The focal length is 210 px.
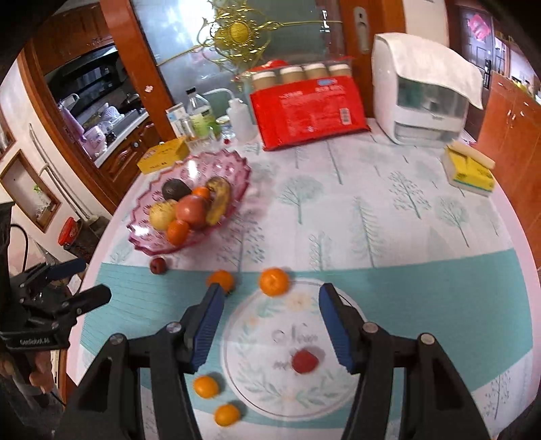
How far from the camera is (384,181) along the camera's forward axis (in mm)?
370

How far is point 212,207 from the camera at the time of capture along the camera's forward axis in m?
0.354

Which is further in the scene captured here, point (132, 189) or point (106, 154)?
point (106, 154)

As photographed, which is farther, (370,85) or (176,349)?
(370,85)

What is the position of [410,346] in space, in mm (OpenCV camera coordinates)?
(60, 49, 64)

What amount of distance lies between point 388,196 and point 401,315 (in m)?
0.225

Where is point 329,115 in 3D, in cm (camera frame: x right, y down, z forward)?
(14.2, -28.7, 43.4)

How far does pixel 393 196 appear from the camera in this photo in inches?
13.58

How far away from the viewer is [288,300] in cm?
28.1

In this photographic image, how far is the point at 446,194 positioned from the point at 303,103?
383 millimetres

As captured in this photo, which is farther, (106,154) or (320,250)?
(106,154)

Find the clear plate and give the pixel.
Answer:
[250, 382]

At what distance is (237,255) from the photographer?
13.48 inches

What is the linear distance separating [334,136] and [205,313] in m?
0.537

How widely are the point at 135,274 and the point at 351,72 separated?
69.6 cm

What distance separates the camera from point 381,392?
0.043 meters

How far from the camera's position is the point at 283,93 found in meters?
0.399

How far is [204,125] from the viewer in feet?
1.780
